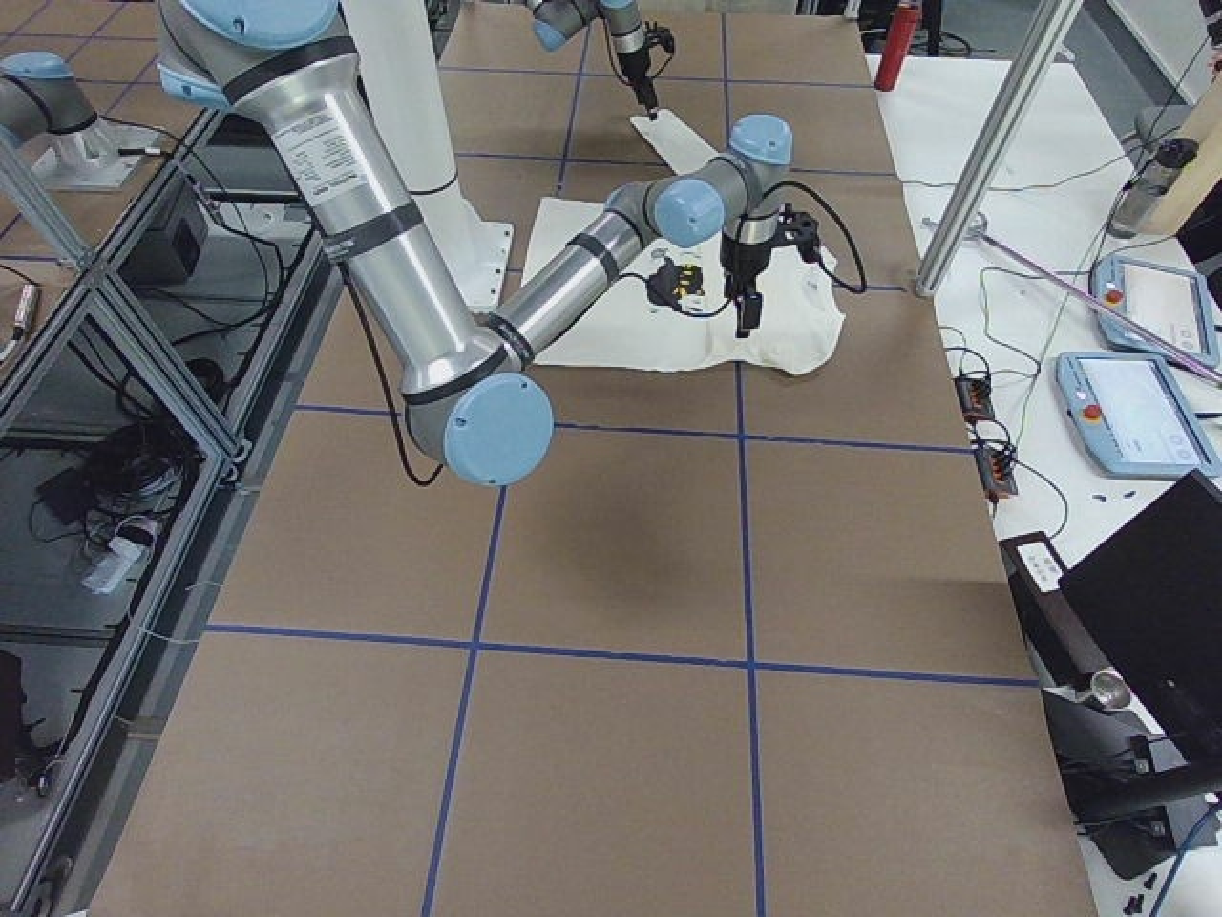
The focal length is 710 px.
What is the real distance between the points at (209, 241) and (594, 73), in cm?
159.6
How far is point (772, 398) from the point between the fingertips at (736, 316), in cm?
21.9
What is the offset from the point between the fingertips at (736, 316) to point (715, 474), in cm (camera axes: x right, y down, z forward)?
-2.4, 25.6, 6.5
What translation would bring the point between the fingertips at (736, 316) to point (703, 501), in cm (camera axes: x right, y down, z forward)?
-4.8, 29.8, 3.0
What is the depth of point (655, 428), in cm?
124.1
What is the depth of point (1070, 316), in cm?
155.9
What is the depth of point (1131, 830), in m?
0.963
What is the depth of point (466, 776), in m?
0.919
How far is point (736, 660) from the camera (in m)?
1.007
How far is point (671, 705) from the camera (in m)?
0.973
